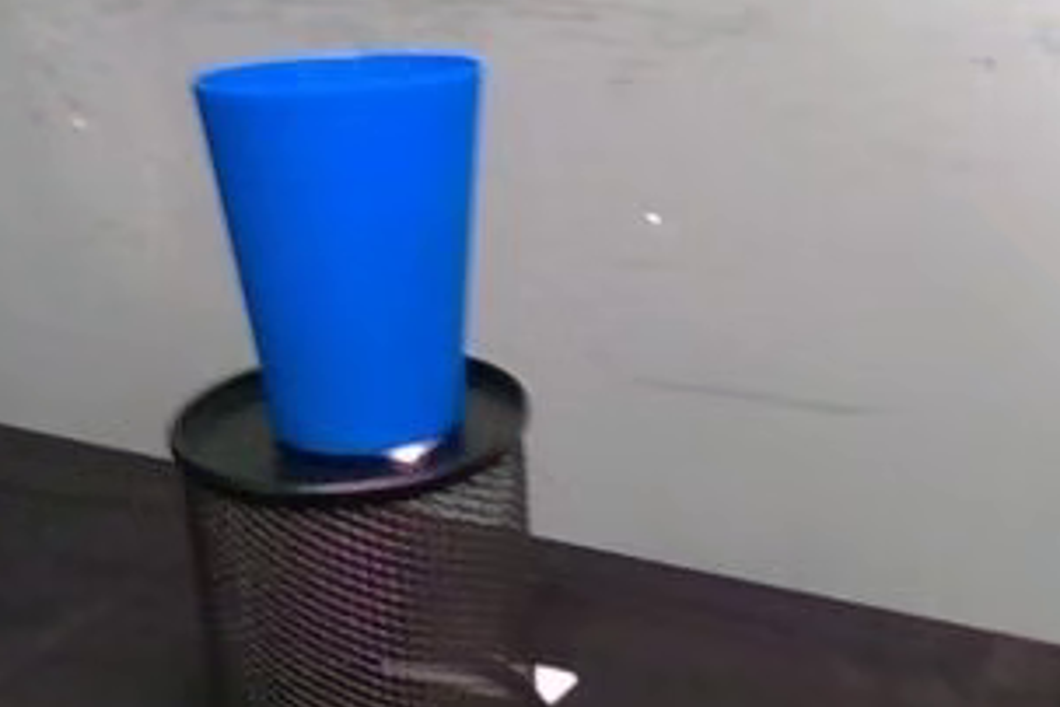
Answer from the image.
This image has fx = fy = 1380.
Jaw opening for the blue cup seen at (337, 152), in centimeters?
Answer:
5.0
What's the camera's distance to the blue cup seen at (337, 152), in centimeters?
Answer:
27.6
